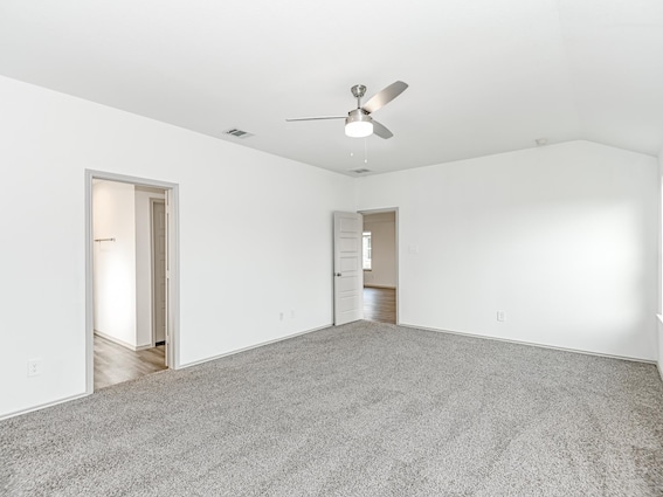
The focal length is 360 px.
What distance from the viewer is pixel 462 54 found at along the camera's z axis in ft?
8.07

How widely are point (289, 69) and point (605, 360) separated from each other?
182 inches

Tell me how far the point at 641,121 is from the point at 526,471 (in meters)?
3.07

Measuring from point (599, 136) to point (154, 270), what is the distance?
5.80 metres

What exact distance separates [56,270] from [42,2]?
6.75ft

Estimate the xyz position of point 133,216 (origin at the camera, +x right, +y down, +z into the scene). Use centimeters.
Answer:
(-268, -43, 483)

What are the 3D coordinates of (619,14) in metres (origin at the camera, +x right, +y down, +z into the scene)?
(1.45, -1.18, 1.84)

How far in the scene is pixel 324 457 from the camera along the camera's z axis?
228 centimetres

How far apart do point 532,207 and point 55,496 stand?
5.47 metres

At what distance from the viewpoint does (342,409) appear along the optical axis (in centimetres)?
296

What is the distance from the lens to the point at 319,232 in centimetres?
597

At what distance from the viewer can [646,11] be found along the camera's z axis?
1.76 meters

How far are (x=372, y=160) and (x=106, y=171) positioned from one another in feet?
11.4

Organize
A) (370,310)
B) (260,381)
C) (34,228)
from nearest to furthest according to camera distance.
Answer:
(34,228), (260,381), (370,310)

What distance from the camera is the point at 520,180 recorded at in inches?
196

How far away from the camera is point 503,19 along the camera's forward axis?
2.07 meters

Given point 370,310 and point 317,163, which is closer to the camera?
point 317,163

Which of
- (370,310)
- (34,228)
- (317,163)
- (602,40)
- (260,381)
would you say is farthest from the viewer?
(370,310)

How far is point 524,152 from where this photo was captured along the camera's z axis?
16.3ft

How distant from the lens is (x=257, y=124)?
152 inches

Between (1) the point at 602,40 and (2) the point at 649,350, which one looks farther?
(2) the point at 649,350

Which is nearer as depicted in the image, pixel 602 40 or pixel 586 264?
pixel 602 40

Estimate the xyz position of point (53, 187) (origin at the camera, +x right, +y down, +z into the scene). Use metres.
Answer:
(-2.39, -0.52, 3.05)
